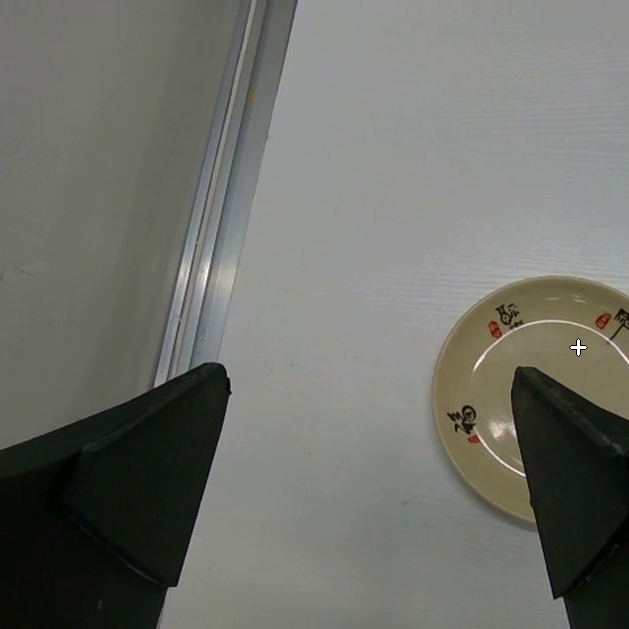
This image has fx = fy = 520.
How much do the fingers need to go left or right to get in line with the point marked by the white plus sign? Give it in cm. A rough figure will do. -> 13 cm right
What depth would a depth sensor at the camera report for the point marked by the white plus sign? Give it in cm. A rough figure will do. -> 33 cm
